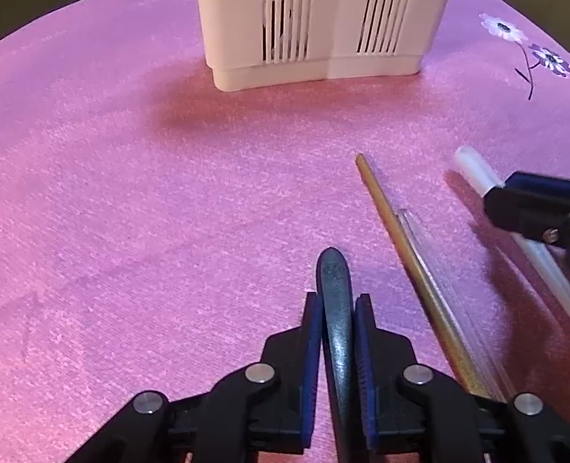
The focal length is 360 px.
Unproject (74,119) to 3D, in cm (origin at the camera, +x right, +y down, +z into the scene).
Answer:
(-13.2, -6.6, 18.7)

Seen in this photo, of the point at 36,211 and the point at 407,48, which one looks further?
the point at 407,48

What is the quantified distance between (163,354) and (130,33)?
0.245m

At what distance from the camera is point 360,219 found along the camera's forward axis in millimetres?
152

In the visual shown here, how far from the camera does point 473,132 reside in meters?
0.181

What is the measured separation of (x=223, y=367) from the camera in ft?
0.398

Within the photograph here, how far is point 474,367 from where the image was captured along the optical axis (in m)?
0.117

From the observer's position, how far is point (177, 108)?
18.8cm

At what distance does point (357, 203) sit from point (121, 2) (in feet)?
1.036

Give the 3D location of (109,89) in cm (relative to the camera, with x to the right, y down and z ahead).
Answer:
(-11.6, -8.9, 20.0)

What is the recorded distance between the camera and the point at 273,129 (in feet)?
0.588

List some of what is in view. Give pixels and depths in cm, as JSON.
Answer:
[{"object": "black fork", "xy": [337, 279], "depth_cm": 12.7}, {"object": "wooden chopstick", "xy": [392, 225], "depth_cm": 15.0}, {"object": "pink cloth", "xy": [107, 185], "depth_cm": 16.2}]

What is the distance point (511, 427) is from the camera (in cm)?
5.6

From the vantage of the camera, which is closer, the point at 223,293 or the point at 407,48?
the point at 223,293

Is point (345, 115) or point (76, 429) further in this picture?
point (345, 115)

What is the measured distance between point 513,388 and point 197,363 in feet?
0.399

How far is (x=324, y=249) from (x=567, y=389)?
126 mm

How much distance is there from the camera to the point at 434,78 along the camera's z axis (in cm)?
20.6
